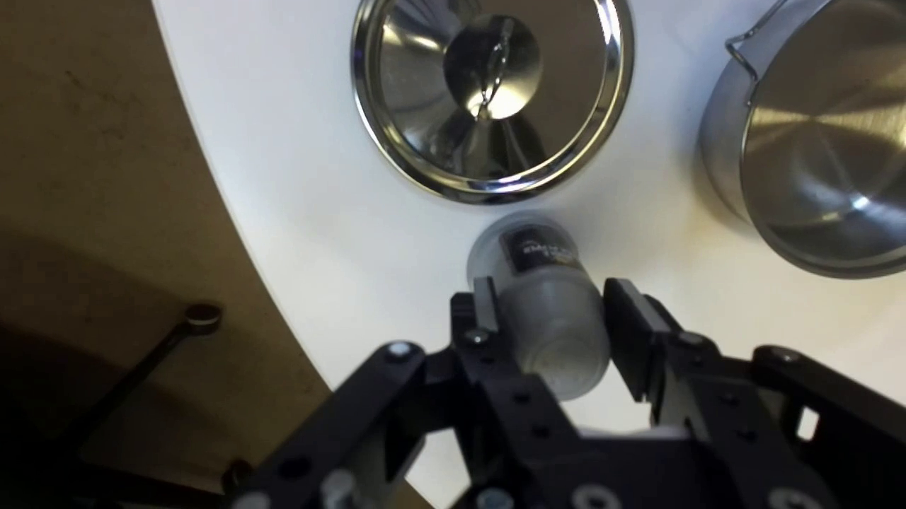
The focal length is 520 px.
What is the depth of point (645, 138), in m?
0.199
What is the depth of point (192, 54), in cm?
19.7
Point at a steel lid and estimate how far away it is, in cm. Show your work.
Position in the image: (492, 76)
Edges: (357, 101), (623, 101)
Size in pixels = 623 − 357 = 266 px
Physical size ≈ 9.9 cm
Depth = focal length × physical size ÷ size in pixels = 520 × 9.9 ÷ 266 = 19.4 cm
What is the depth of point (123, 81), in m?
0.989
